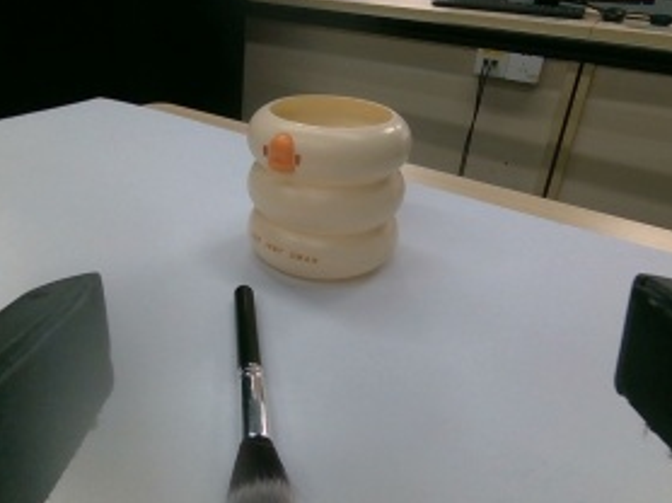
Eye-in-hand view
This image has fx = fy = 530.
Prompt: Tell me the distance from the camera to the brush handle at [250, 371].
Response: 24.9 centimetres

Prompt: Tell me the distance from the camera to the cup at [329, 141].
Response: 29.0 centimetres

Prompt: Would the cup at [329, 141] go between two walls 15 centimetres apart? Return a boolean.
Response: True

